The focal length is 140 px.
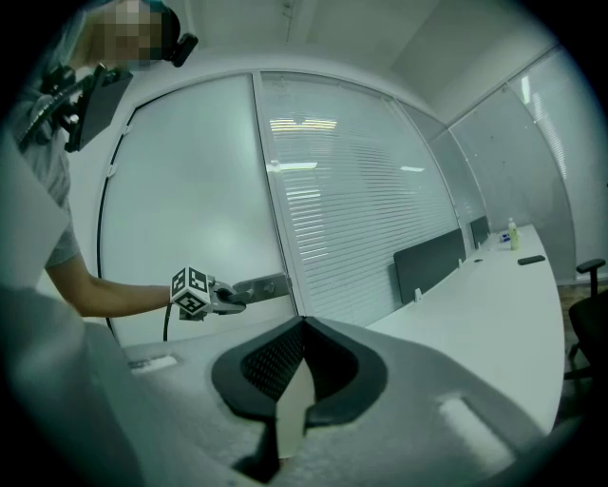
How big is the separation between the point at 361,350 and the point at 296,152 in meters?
0.670

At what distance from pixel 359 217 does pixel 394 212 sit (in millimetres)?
221

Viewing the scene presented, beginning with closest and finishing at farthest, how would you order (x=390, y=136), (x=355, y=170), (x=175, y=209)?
(x=175, y=209) < (x=355, y=170) < (x=390, y=136)

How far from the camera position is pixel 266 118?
1.782 ft

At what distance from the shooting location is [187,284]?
0.232m

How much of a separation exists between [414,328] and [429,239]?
0.554 metres

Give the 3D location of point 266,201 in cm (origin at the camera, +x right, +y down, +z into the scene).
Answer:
(-15.2, -15.4, 51.1)

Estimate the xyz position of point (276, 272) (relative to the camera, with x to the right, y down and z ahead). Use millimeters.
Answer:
(-105, 106, 486)

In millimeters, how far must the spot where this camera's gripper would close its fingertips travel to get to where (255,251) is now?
409

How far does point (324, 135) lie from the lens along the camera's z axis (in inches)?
24.01

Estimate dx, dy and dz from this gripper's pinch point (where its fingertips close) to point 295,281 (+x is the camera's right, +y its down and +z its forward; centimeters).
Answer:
(-3.0, 7.7, 35.8)

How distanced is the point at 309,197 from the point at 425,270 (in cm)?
64.3

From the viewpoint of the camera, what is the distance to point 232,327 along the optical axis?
41.5cm

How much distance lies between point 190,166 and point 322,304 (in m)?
0.759

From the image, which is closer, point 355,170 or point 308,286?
point 308,286

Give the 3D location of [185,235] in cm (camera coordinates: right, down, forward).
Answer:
(-43.4, -2.4, 42.1)

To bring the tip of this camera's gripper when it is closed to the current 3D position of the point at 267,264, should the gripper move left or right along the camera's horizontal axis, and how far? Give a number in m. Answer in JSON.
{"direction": "left", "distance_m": 0.130}

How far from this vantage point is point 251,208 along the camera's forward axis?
19.42 inches

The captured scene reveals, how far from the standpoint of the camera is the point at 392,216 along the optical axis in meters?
0.627

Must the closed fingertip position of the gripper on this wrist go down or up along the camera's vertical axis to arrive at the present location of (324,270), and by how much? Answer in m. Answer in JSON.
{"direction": "down", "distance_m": 0.051}

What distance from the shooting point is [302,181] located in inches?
21.39

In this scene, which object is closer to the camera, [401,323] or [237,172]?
[401,323]

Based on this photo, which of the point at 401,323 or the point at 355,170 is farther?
the point at 355,170

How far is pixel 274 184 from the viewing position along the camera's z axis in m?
0.502

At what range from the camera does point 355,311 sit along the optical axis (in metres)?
0.514

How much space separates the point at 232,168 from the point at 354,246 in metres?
0.583

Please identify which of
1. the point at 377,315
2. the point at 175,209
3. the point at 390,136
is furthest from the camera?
the point at 390,136
